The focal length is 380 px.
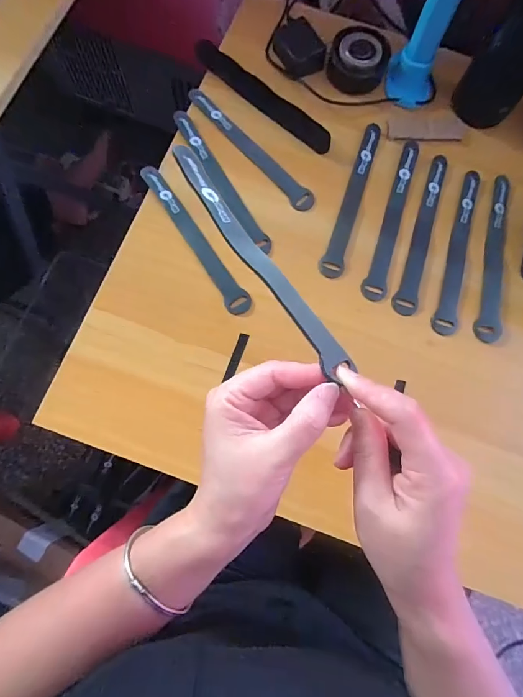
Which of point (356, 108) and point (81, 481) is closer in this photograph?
point (356, 108)

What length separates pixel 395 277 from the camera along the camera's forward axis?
40.3 centimetres

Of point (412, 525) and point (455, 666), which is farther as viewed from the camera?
point (455, 666)

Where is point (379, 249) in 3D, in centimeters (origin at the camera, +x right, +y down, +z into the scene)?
(13.0, -10.9, 41.4)

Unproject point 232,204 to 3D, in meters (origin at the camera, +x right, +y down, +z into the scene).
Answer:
(-0.032, -0.159, 0.414)

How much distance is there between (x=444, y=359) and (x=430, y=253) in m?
0.122

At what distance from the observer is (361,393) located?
201 millimetres

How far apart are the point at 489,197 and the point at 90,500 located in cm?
79.3

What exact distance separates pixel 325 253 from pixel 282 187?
9.6 cm

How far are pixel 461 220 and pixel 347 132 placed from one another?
17.4 centimetres

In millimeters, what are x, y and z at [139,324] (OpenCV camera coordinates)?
(-125, -24, 385)

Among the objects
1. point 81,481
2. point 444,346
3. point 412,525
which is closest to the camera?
point 412,525

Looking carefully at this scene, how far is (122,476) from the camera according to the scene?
702 mm

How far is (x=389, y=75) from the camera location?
490mm

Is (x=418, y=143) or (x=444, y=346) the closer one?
(x=444, y=346)

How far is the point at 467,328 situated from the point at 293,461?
0.947ft

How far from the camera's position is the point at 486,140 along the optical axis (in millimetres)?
472

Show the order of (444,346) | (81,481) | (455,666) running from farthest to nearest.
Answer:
(81,481) > (444,346) > (455,666)

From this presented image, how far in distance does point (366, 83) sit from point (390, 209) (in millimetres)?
186

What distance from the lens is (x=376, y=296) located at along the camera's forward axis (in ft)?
1.305

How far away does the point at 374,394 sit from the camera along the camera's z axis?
19.9cm

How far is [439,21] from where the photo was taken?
427 mm

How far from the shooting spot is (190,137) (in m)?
0.443
